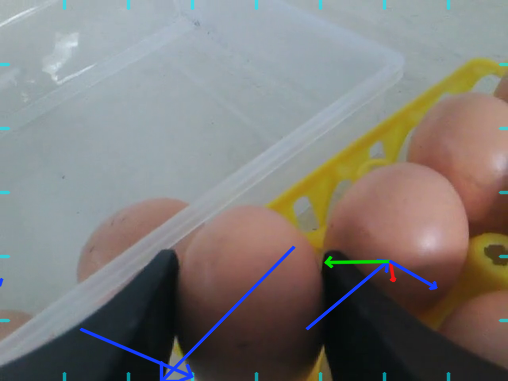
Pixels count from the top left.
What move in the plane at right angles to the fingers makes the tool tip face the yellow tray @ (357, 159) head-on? 0.051 meters right and 0.022 meters up should do it.
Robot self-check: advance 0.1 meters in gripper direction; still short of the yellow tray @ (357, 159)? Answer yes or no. No
